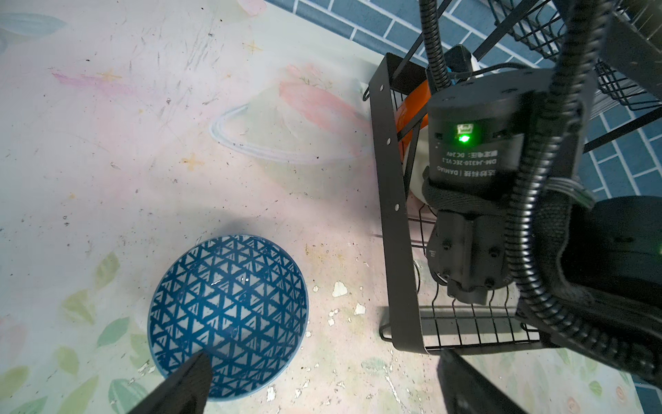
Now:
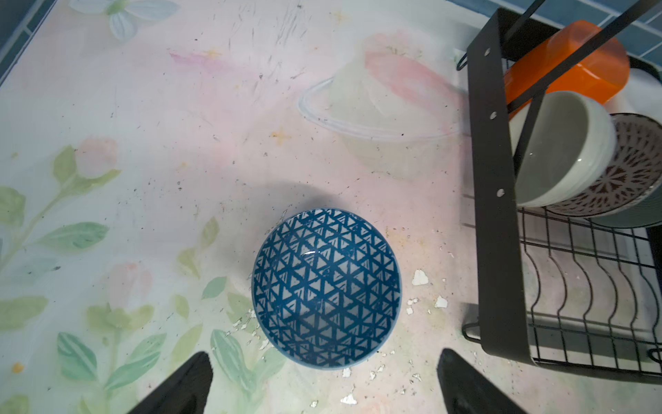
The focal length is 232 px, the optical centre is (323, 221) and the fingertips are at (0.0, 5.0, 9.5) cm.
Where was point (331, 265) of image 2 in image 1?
[247, 290]
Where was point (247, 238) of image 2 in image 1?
[154, 271]
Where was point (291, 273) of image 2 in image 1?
[203, 303]
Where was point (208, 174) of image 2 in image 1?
[104, 205]
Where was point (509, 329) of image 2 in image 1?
[409, 327]
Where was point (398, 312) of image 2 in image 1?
[305, 328]
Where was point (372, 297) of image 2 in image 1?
[286, 316]
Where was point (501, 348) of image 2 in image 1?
[405, 344]
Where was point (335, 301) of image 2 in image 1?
[252, 325]
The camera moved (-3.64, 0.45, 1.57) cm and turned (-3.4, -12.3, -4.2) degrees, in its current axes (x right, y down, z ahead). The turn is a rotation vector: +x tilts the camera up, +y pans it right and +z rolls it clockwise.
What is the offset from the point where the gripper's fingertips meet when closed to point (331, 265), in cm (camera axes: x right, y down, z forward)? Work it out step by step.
Same point in image 1: (247, 290)
Lens distortion: small
With the camera's turn undone = (247, 290) rotated by (3.4, 12.3, 4.2) degrees = (296, 269)
Parallax in x = 296 - 331 = -35 px
Pixels from centre = 296 - 323 = -27 px
Depth = (focal length * move right - pixels from centre * move ahead) / parallax = (232 * (-3.64) - (-27) * 1.57) / (-35) = (-844.48 - (-42.39)) / (-35) = -802.09 / (-35) = 22.9 cm
Right of the camera ≈ 0.8 cm
Down from the camera ≈ 4.1 cm
From the fingertips = (right, down, depth) - fingertips = (0.8, 4.1, 22.9) - (0.0, 5.0, 9.5) = (0.8, -0.9, 13.4) cm
If I closed now, would that point be between the fingertips? no
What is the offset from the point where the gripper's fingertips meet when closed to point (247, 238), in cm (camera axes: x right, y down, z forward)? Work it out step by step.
Same point in image 1: (154, 271)
Lens distortion: small
With the camera's turn undone = (154, 271) rotated by (3.4, 12.3, 4.2) degrees = (220, 243)
Parallax in x = 220 - 247 = -27 px
Pixels from centre = 220 - 323 = -103 px
Depth = (focal length * move right - pixels from centre * move ahead) / parallax = (232 * (-3.64) - (-103) * 1.57) / (-27) = (-844.48 - (-161.71)) / (-27) = -682.77 / (-27) = 25.3 cm
Right of the camera ≈ -8.3 cm
Down from the camera ≈ 1.7 cm
From the fingertips = (right, down, depth) - fingertips = (-8.3, 1.7, 25.3) - (0.0, 5.0, 9.5) = (-8.3, -3.3, 15.8) cm
If I closed now, would that point be between the fingertips? no
